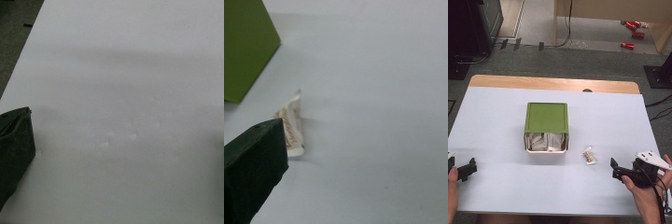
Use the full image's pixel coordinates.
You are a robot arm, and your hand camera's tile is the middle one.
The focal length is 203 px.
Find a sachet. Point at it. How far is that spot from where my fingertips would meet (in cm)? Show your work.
Where the fingertips would meet: pixel (384, 127), depth: about 11.2 cm
Sachet: pixel (290, 125), depth: about 19.3 cm
Forward = object depth - fingertip depth = 19.3 - 11.2 = 8.1 cm
Right of the fingertips: about -8.2 cm
Down from the fingertips: about 0.4 cm
Straight-line distance = sqrt(forward^2 + right^2 + down^2) = sqrt(8.1^2 + (-8.2)^2 + 0.4^2) = 11.5 cm
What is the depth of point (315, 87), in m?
0.250
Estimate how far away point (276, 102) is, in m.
0.241
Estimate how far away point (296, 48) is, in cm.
30.0
